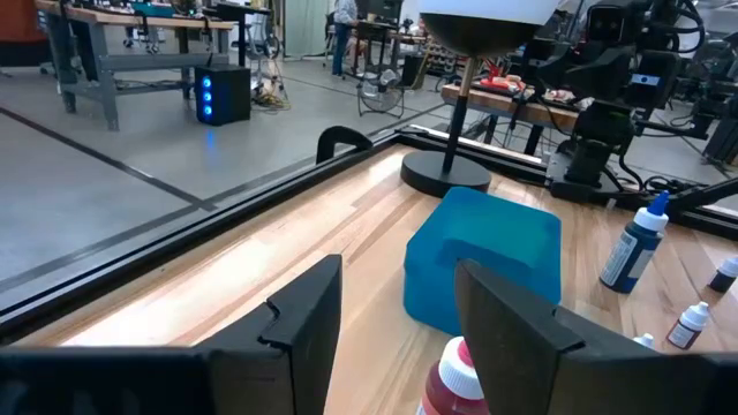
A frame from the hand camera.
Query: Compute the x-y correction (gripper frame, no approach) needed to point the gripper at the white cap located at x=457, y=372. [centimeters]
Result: The alignment correction needed for the white cap located at x=457, y=372 in gripper coordinates is 3.0 cm to the right and 7.6 cm down.
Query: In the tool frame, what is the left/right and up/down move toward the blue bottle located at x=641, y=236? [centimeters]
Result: Aligning the claw with the blue bottle located at x=641, y=236 in the tool frame takes 27.1 cm to the right and 10.2 cm down.
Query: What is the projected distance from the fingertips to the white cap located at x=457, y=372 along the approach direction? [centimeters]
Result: 4.3 cm forward.
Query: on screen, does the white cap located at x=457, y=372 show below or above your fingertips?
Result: In the camera image, the white cap located at x=457, y=372 is below the fingertips.
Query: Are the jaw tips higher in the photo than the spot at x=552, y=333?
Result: Yes.
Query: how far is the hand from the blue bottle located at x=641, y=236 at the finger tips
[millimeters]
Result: Something like 389 mm.
